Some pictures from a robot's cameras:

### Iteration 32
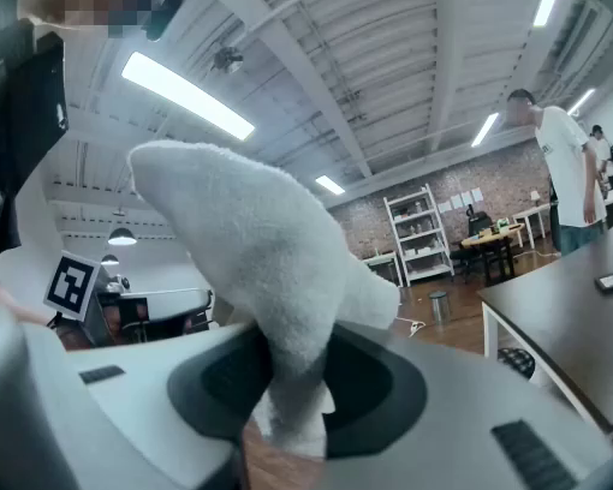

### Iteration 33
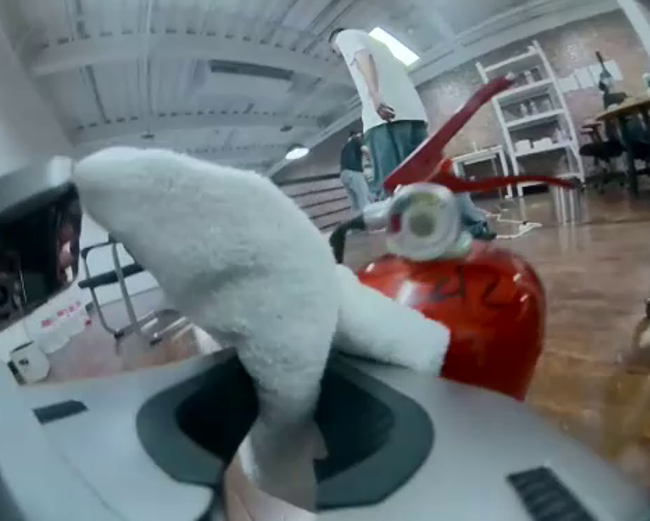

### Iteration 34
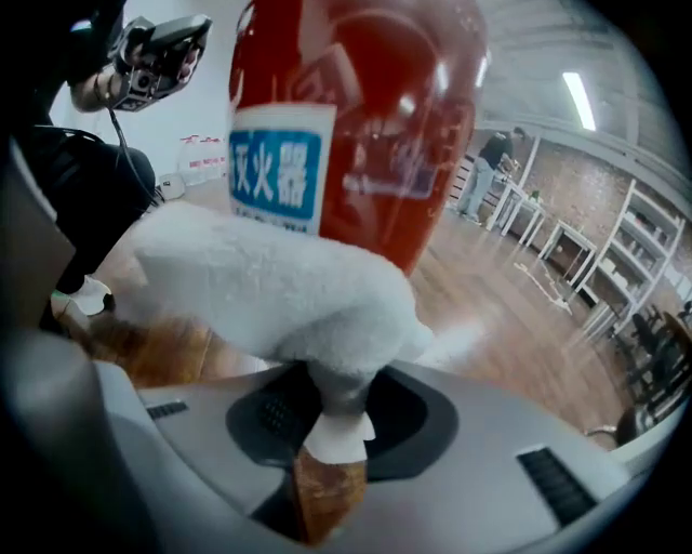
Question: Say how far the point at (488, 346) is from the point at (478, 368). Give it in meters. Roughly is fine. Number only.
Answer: 0.1

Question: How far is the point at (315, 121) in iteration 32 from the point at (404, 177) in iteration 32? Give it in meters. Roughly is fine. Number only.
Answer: 2.9

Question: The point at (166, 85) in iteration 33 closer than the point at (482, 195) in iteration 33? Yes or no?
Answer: Yes.

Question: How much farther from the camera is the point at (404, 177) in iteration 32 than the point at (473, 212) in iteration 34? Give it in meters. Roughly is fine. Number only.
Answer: 2.1

